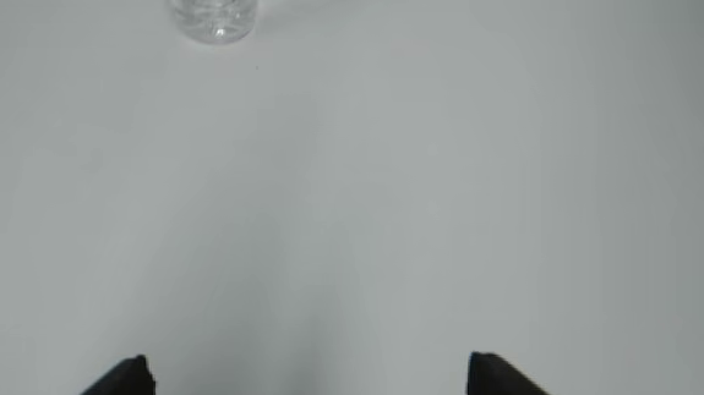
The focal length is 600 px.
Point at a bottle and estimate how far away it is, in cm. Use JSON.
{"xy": [207, 21], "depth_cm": 41.6}
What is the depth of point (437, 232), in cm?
37.8
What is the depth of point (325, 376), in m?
0.337
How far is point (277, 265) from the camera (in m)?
0.362
